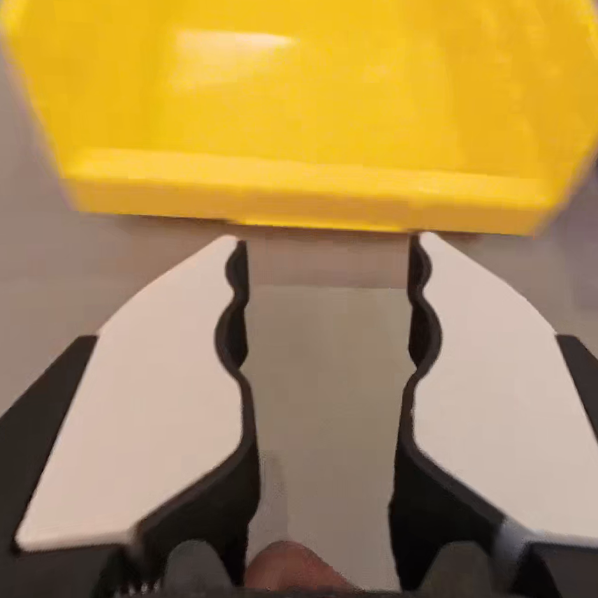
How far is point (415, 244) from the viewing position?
4.63 inches

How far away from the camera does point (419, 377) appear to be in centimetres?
8.5

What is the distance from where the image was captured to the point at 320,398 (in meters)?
0.219

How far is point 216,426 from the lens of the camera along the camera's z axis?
0.077m

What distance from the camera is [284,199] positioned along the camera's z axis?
0.689 ft

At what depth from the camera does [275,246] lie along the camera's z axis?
0.251m

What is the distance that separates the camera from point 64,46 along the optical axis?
0.190 meters
